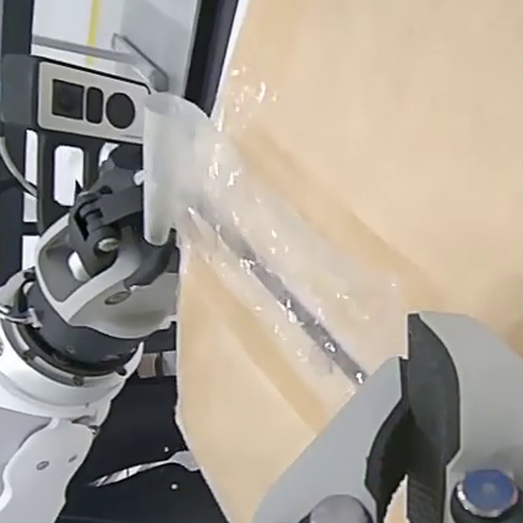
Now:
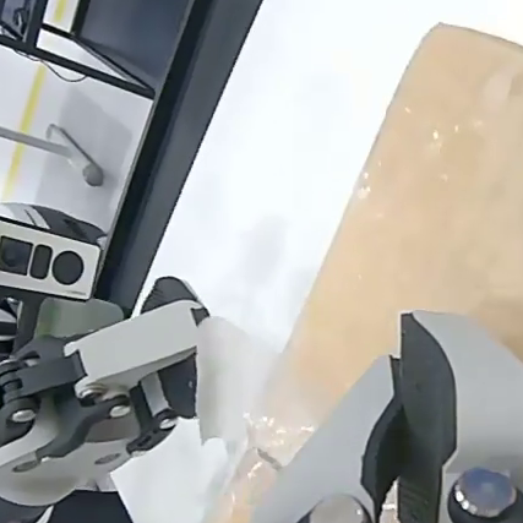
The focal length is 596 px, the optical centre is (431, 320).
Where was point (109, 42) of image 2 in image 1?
out of view
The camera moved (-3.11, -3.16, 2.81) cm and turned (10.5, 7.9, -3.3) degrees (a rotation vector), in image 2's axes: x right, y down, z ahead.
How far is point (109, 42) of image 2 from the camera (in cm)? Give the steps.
In image 1: out of view, so can't triangulate
Estimated depth ≈ 143.3 cm
